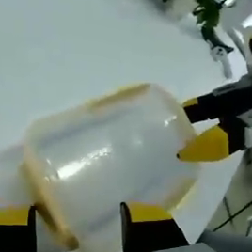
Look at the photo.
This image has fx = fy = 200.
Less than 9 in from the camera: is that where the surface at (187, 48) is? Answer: No
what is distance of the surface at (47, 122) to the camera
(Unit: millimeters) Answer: The depth is 191 mm.
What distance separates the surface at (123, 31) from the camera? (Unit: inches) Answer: 14.5 in or so.
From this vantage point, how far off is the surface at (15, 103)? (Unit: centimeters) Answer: 18.3 cm or so.
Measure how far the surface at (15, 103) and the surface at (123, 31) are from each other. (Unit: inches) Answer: About 10.8 in apart.
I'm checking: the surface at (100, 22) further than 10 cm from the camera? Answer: Yes
